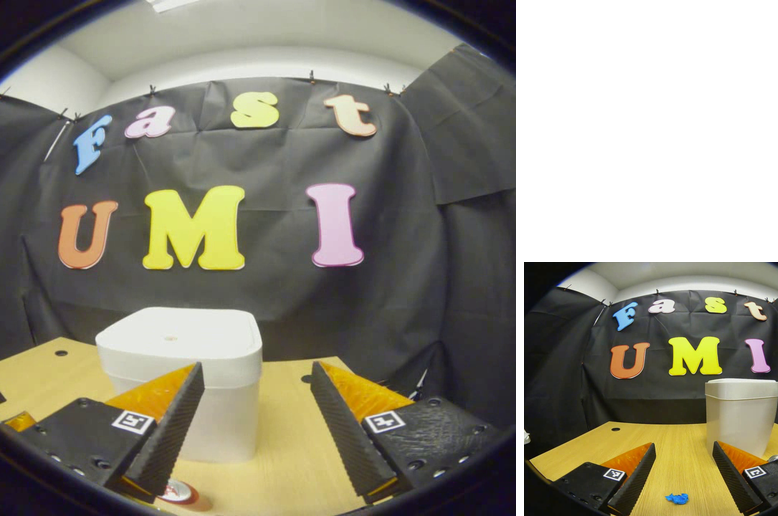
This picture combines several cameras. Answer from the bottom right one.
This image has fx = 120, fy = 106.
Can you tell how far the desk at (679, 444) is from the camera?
43.4 cm.
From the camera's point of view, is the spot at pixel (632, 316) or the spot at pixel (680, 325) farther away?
The spot at pixel (632, 316).
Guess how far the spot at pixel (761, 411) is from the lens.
19.2 cm.
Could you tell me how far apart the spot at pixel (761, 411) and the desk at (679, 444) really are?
34.6 cm.
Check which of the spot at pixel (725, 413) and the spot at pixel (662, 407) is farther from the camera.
The spot at pixel (662, 407).
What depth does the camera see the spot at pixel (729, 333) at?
62.8 cm.
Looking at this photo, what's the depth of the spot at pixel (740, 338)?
59.9 cm.
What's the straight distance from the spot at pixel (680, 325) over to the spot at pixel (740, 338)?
43.7 cm.
